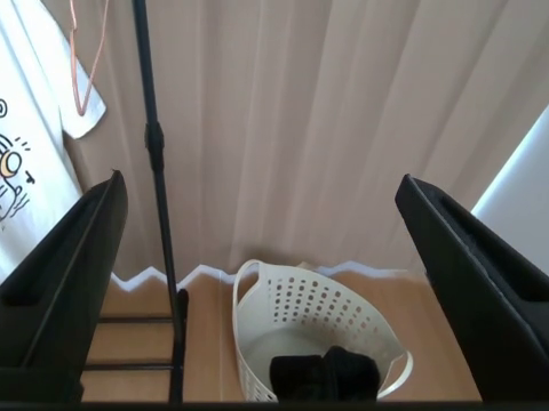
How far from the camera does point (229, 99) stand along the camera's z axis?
0.889 meters

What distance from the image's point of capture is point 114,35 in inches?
29.88

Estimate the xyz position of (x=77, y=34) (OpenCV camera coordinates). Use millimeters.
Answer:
(-428, -373, 751)

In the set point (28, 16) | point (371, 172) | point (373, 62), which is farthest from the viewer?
point (371, 172)

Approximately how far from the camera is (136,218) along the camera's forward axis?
1178mm

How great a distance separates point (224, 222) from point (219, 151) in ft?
0.918

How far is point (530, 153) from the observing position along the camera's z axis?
3.582ft

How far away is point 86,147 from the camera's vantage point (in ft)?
3.033

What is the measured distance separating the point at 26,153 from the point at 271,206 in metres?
0.687

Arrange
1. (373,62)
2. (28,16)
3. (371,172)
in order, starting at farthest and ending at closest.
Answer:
(371,172) → (373,62) → (28,16)

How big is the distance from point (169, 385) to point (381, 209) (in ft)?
2.842

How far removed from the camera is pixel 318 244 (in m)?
1.332

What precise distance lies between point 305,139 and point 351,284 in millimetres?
710

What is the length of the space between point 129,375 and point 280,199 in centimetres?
72.0

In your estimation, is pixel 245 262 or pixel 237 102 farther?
pixel 245 262

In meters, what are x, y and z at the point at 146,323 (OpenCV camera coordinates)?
(-0.440, 0.410, 1.225)

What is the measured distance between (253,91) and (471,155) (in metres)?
0.684

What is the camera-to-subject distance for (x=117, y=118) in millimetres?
922

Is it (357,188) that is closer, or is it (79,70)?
(79,70)

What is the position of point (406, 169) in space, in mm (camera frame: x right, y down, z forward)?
(389, -107, 1129)

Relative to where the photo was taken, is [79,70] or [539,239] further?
[539,239]

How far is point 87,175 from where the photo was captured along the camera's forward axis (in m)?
0.981

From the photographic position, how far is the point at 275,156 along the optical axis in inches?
40.25
